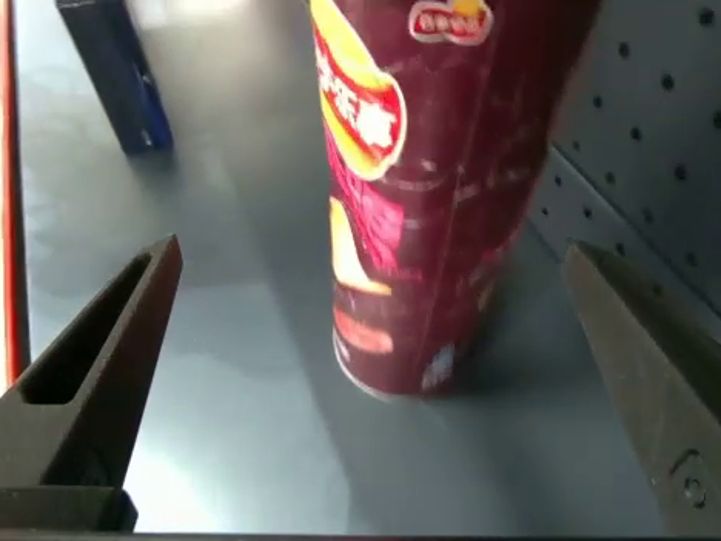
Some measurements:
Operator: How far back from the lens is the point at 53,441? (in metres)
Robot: 0.068
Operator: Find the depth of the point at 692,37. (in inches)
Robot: 7.0
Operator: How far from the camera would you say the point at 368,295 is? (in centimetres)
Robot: 17.5
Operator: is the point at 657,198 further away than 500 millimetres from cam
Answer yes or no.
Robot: no
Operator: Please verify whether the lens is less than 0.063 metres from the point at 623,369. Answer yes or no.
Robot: no
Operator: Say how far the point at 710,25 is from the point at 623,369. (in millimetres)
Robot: 140
